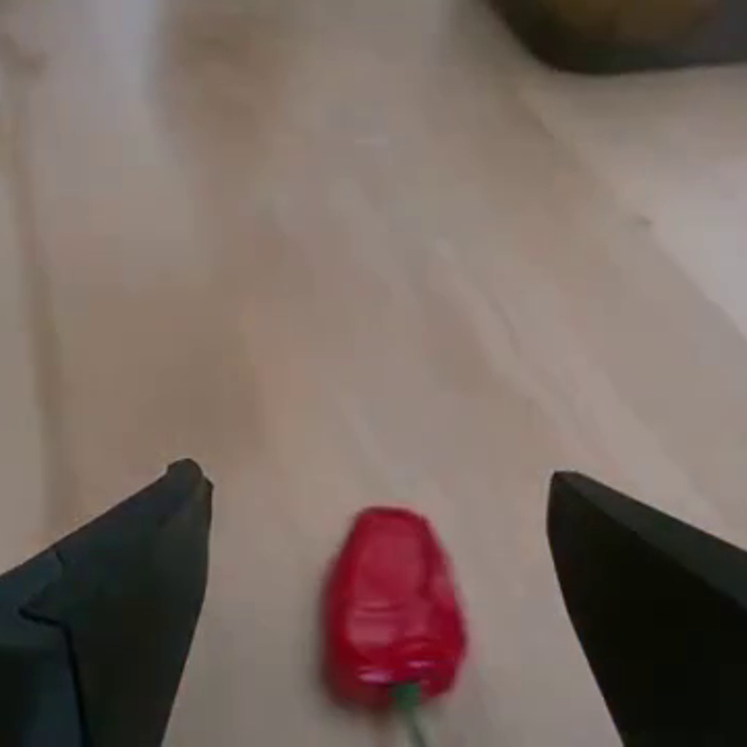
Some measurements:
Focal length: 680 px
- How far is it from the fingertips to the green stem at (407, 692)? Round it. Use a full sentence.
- The distance from the fingertips to the green stem at (407, 692) is 4 centimetres.
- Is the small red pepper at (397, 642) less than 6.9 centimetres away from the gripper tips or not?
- Yes.
